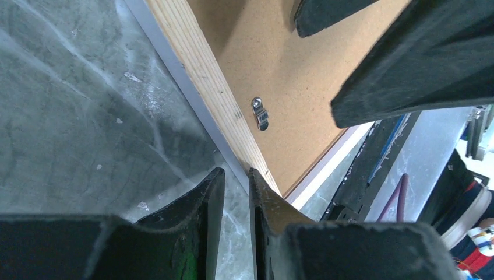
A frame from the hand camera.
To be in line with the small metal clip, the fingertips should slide 0.6 inches right.
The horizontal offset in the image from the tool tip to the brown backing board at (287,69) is 1.2 inches right.
